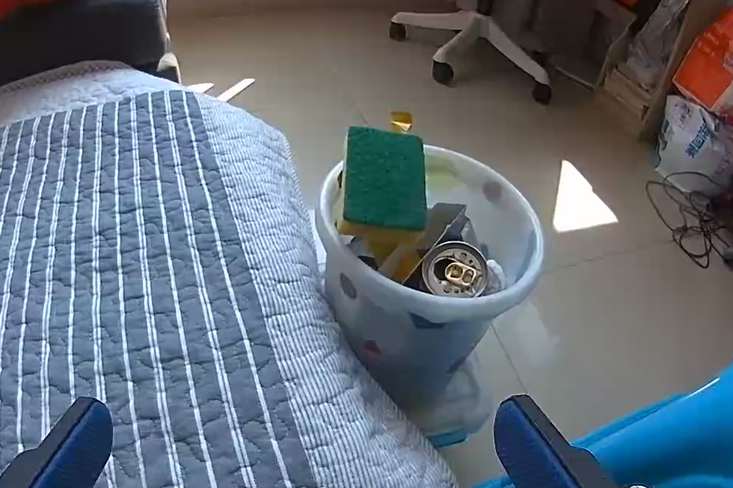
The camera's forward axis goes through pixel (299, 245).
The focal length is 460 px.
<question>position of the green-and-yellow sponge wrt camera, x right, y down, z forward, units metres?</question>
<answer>(0.057, -0.077, 0.327)</answer>
